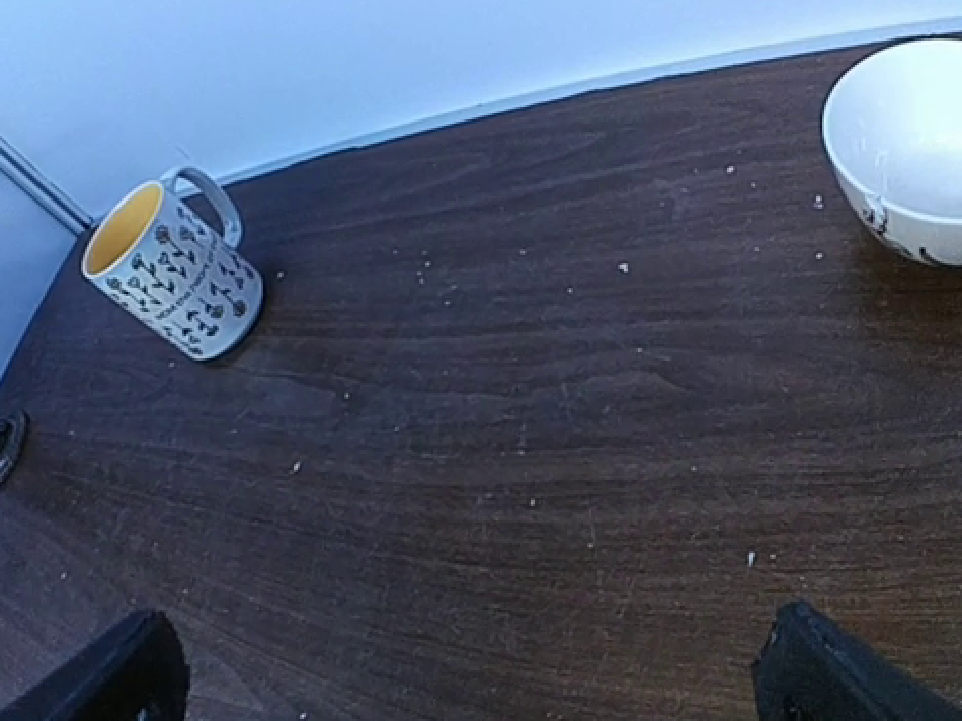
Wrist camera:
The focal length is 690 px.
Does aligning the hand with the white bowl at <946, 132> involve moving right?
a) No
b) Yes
b
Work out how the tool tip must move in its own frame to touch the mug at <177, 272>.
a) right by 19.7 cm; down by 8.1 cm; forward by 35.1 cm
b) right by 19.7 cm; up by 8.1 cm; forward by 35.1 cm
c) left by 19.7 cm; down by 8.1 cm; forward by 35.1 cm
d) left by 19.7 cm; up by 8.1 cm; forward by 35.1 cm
c
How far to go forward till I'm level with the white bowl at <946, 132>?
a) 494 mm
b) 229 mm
b
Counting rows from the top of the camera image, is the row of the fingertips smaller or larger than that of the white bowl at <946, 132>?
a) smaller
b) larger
b
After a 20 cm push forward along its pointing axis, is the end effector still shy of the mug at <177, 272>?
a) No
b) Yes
b
